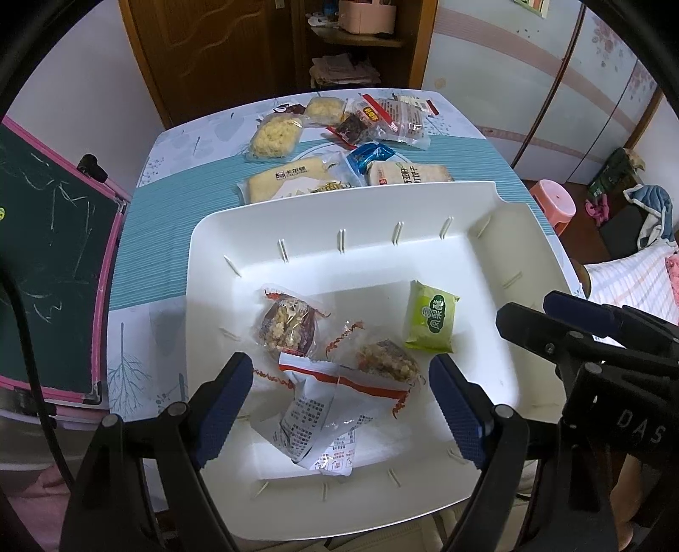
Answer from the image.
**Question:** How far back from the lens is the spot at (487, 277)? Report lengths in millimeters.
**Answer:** 268 millimeters

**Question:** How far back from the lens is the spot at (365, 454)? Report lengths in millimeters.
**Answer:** 197 millimeters

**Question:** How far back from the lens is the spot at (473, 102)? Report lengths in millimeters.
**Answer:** 801 millimeters

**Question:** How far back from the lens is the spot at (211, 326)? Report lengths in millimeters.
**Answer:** 188 millimeters

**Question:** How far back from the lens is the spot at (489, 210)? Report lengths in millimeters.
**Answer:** 251 millimeters

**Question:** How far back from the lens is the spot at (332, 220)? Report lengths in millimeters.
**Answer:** 233 millimeters

